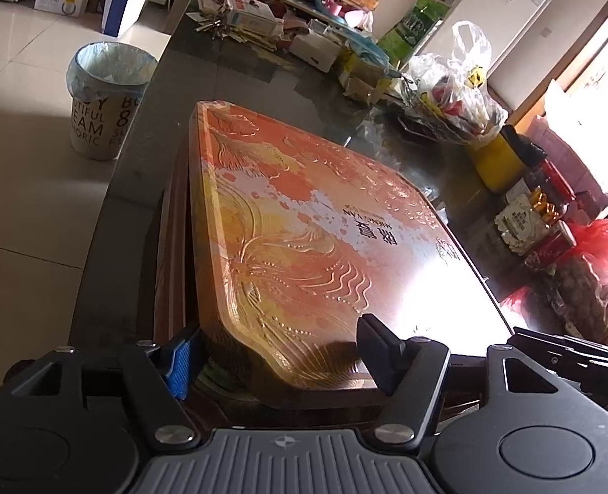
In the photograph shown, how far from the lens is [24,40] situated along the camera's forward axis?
105.6 cm

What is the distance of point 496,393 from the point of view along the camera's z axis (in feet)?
0.232

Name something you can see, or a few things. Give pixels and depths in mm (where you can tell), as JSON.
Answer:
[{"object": "dark glass table", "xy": [266, 75]}, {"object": "lined bin", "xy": [107, 100], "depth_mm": 791}, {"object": "yellow container", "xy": [499, 161], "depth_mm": 801}, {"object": "gold floral lid", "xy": [306, 230]}]

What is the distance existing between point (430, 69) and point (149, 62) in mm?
753

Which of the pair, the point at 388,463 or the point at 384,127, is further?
the point at 384,127

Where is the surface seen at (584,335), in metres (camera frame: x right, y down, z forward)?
(0.623, 0.199, 0.642)

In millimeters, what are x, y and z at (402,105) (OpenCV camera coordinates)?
(226, -317, 787)

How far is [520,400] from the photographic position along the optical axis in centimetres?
6.7

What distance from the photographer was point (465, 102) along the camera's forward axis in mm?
764

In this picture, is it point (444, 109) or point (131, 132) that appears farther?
point (444, 109)

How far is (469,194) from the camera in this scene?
0.735m

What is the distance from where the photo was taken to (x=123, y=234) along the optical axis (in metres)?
0.271

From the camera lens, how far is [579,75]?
1974mm

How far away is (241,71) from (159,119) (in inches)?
8.96

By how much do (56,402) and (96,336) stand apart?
0.178 meters

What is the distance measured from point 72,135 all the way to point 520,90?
2.773 m

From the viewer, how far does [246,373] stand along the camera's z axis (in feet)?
0.395
